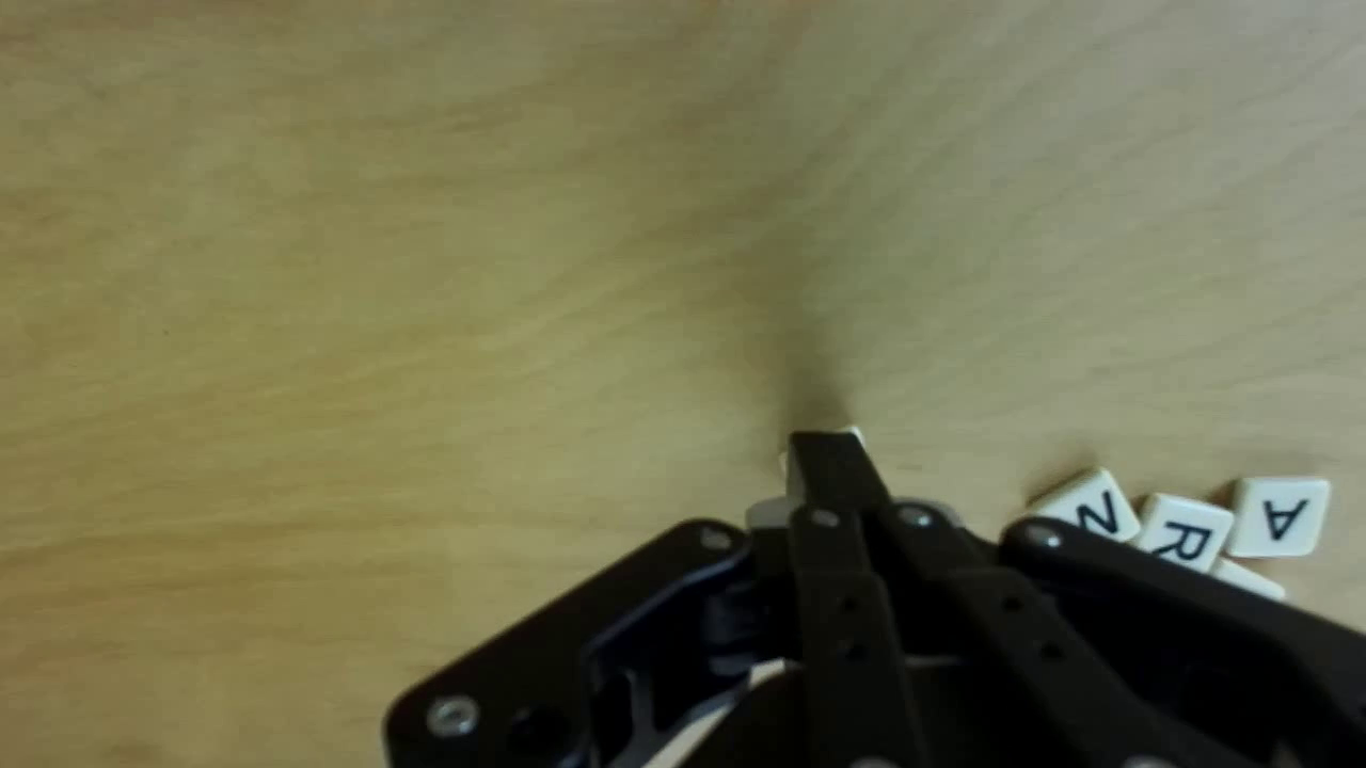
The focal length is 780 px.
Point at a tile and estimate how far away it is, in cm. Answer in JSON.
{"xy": [1277, 502], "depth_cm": 17.3}
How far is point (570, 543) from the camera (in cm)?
18.4
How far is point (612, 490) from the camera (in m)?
0.18
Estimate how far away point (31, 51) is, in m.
0.15
